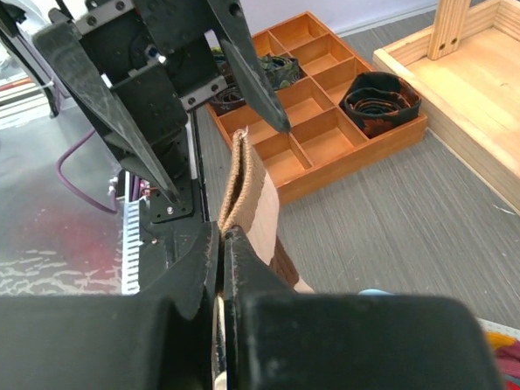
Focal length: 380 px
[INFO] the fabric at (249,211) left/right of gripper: right
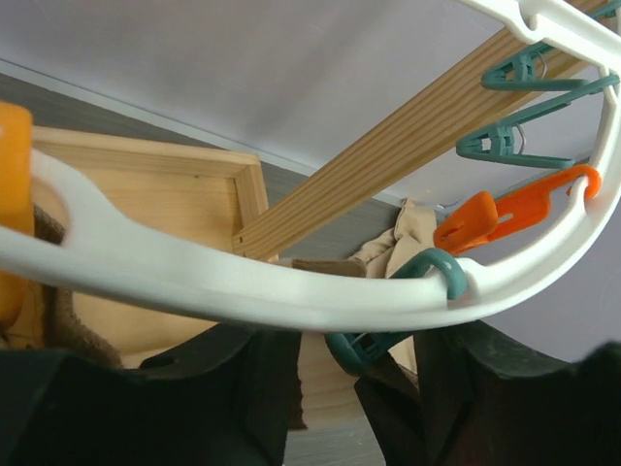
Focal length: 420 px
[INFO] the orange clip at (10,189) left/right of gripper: left
